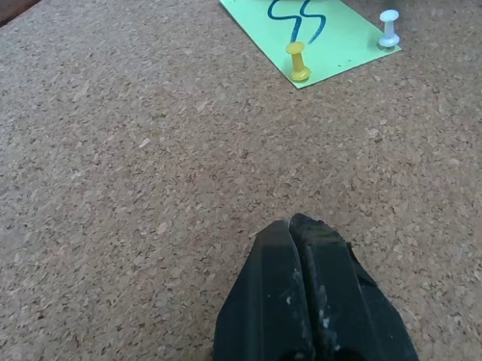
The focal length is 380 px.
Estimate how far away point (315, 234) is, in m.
0.087
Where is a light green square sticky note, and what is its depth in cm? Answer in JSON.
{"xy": [340, 40], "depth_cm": 16.0}
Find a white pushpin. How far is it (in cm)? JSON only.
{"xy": [389, 38], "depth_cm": 15.2}
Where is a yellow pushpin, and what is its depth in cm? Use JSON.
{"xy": [300, 72], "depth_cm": 14.3}
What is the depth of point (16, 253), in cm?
10.7
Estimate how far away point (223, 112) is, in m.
0.137
